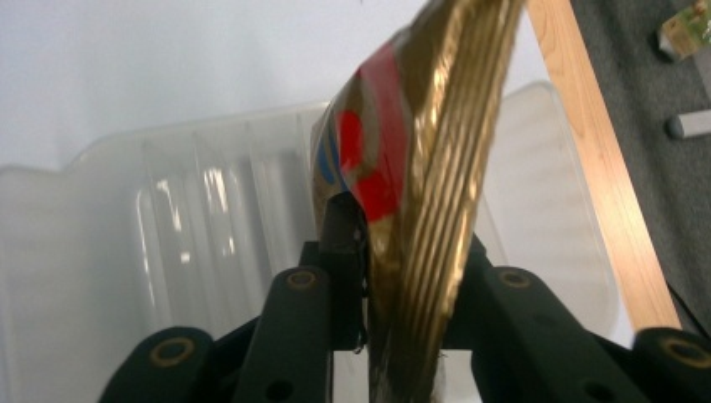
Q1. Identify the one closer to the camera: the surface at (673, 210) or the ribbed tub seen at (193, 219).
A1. the ribbed tub seen at (193, 219)

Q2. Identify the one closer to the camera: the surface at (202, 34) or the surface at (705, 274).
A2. the surface at (202, 34)

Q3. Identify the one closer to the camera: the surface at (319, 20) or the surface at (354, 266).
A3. the surface at (354, 266)

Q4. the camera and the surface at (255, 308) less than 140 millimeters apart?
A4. no

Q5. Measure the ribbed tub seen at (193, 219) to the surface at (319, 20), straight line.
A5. 159 millimeters

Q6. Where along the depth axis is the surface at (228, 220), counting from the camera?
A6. 226 millimeters

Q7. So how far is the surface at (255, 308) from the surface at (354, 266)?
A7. 164 millimeters

